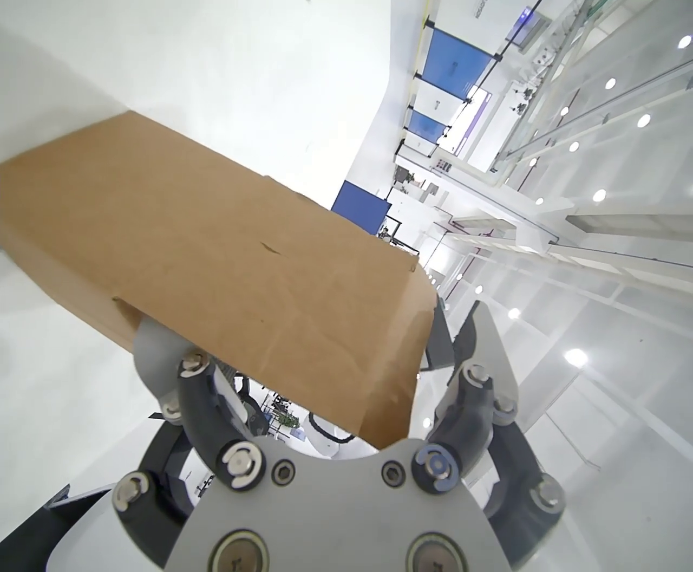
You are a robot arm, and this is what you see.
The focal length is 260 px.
What's the z-distance of the point at (111, 47) from the camera? -> The depth is 3.8 inches.
distance camera the point at (116, 86) -> I'd estimate 4.2 inches.
Say the depth of the point at (141, 361). -> 3.2 inches.
Tell which is farther away: the point at (479, 20) or the point at (203, 336). -> The point at (479, 20) is deeper.
I need to know which of the point at (296, 82) and the point at (210, 76) is farther from the camera. -> The point at (296, 82) is deeper.
I'd like to know the distance between the point at (210, 76) and the point at (111, 47). -> Roughly 2.6 inches.
How far is the point at (479, 20) located from the point at (141, 361)? -> They're about 176.8 inches apart.
